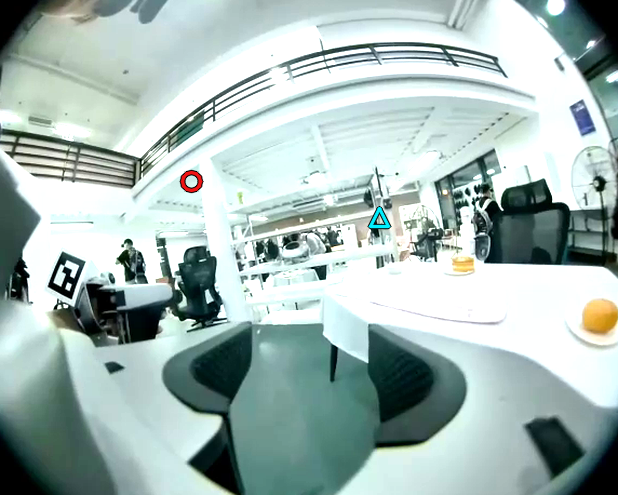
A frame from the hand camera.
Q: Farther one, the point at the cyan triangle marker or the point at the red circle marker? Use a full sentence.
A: Given the point at the cyan triangle marker and the point at the red circle marker, the farther one from the lens is the point at the red circle marker.
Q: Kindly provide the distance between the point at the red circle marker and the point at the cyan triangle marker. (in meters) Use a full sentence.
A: The distance from the point at the red circle marker to the point at the cyan triangle marker is 3.15 metres.
